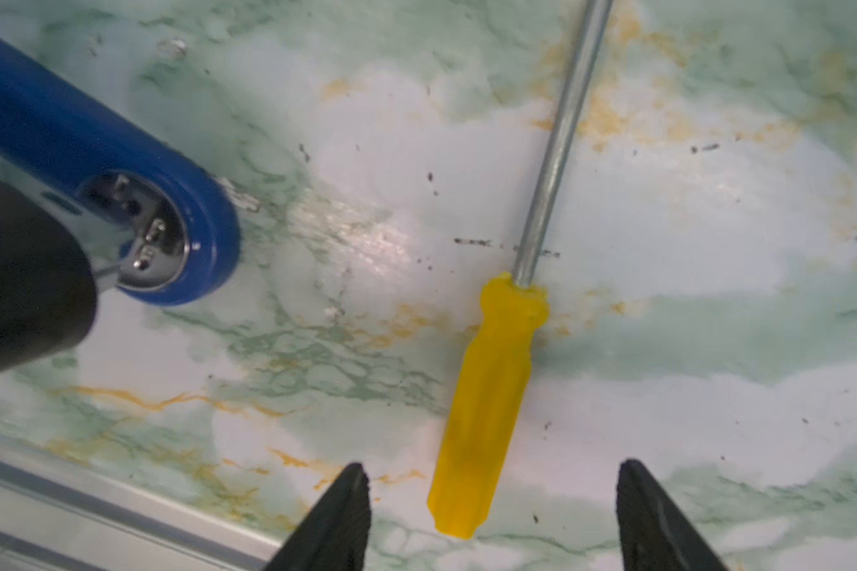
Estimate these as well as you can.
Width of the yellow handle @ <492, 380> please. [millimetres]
16
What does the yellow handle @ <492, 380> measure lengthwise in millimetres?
65
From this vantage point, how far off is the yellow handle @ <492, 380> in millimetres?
103
